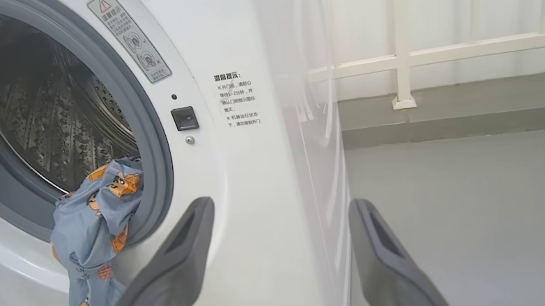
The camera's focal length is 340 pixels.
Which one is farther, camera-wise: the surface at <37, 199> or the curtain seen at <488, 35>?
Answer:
curtain seen at <488, 35>
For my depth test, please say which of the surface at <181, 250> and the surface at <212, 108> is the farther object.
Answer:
surface at <212, 108>
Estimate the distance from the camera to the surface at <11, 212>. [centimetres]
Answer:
45.5
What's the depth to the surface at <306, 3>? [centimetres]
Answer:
43.3
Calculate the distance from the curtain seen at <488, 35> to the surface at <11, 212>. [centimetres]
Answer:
129.8
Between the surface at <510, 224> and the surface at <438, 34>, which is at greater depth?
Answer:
surface at <438, 34>
